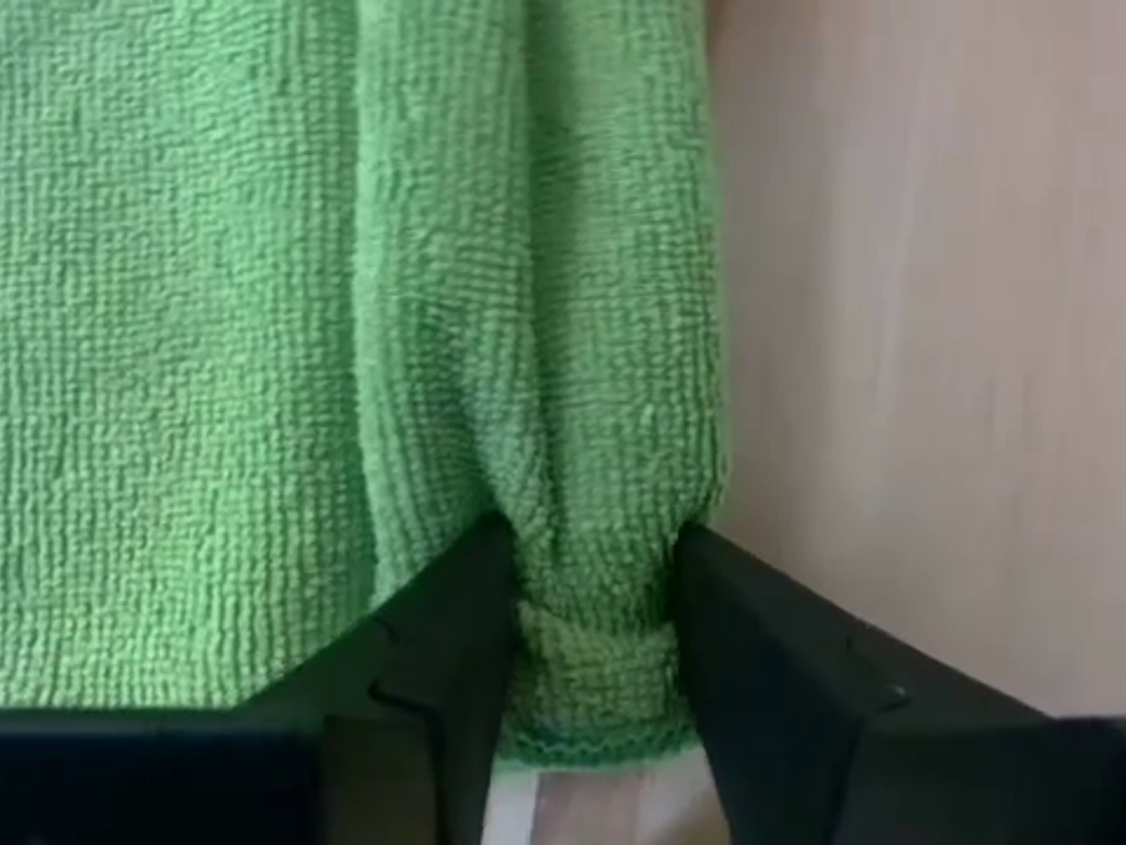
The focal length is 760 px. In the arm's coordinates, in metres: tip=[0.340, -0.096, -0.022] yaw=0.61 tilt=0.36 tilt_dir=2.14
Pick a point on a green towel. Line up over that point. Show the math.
Green towel: at (249, 301)
Going straight down, the gripper lands at: (604, 562)
Gap right in the picture ≈ -0.050 m
Gap up in the picture ≈ 0.037 m
Picture right, in the arm's axes = (cos(yaw), sin(yaw)) = (cos(0.61), sin(0.61)) = (0.820, 0.573)
Picture up, in the arm's axes = (-sin(yaw), cos(yaw)) = (-0.573, 0.820)
Move = gap right × picture right + gap up × picture up = -0.050 × (0.820, 0.573) + 0.037 × (-0.573, 0.820) = (-0.062, 0.002) m
Goal = tip + move = (0.340, -0.096) + (-0.062, 0.002) = (0.278, -0.094) m
Length of the move = √((-0.062)² + 0.002²) = 0.062 m
Lined up before moving (within 0.02 m)? 0.062 ≥ 0.02, so no
